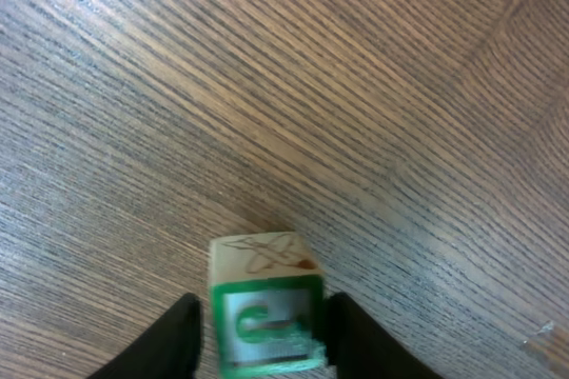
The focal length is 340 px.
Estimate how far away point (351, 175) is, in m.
0.115
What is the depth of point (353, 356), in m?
0.073
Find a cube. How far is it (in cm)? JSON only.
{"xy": [266, 275], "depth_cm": 8.9}
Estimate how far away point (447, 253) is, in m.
0.128
